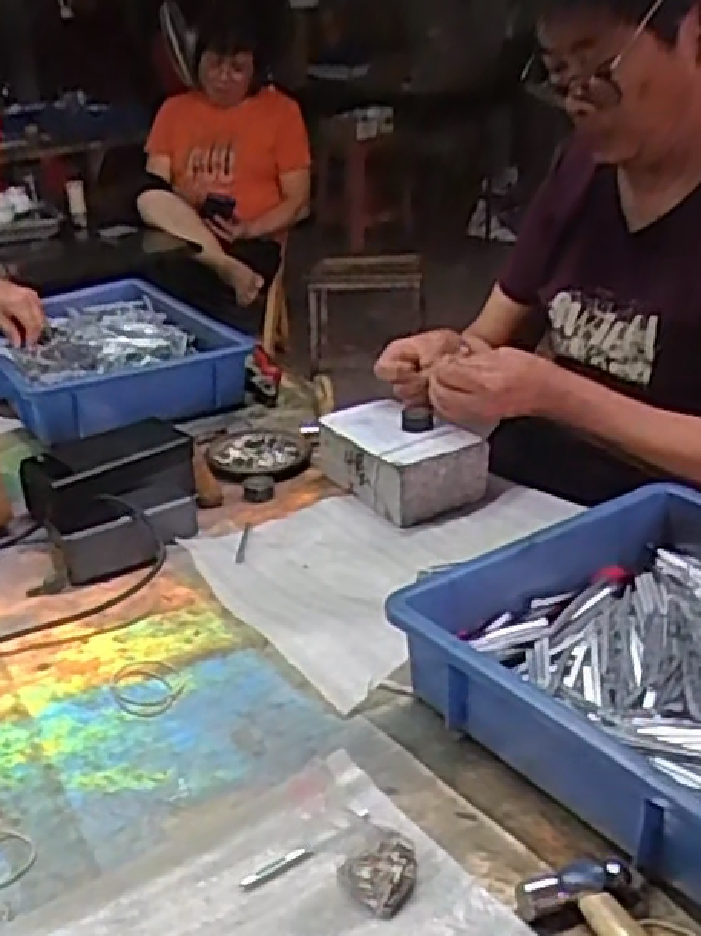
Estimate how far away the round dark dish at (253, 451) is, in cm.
105.7
